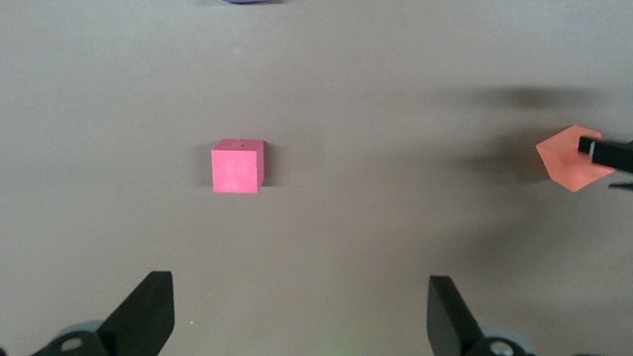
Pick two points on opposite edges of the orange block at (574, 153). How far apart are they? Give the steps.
True span: about 8.2 cm
Opposite edges: (562, 130), (590, 183)
Span in pixels = sqrt((590 - 562)^2 + (183 - 130)^2) = 60 px
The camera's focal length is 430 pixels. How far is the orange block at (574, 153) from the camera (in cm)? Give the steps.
Depth = focal length * true span / span in pixels = 430 * 8.2 / 60 = 58.8 cm
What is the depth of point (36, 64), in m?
0.60
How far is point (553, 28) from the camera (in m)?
0.59
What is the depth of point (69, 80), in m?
0.60
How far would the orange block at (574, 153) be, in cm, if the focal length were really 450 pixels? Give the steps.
Depth = focal length * true span / span in pixels = 450 * 8.2 / 60 = 61.5 cm
